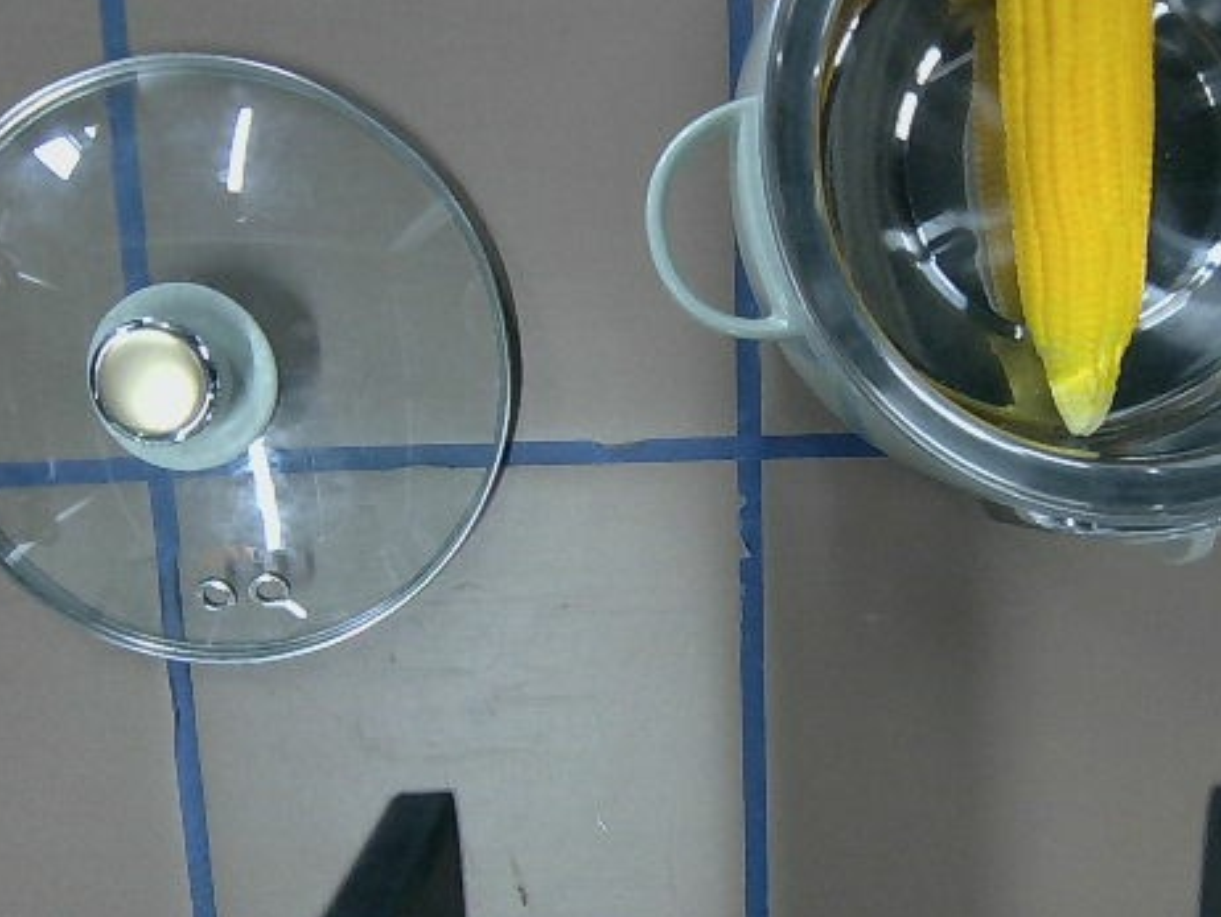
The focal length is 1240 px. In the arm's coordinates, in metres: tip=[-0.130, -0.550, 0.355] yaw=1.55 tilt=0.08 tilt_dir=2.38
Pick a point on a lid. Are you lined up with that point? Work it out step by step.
Lid: at (210, 373)
Going straight down, the gripper lands at: (741, 489)
Offset right in the picture ≈ -0.189 m
Offset up in the picture ≈ 0.051 m
Picture right, in the arm's axes = (cos(yaw), sin(yaw)) = (cos(1.55), sin(1.55)) = (0.021, 1.000)
Picture up, in the arm's axes = (-sin(yaw), cos(yaw)) = (-1.000, 0.021)
Move = offset right × picture right + offset up × picture up = -0.189 × (0.021, 1.000) + 0.051 × (-1.000, 0.021) = (-0.055, -0.188) m
New position = tip + move = (-0.130, -0.550) + (-0.055, -0.188) = (-0.185, -0.738) m
Distance to move = √((-0.055)² + (-0.188)²) = 0.196 m
Lined up (within 0.02 m)? 0.196 ≥ 0.02, so no
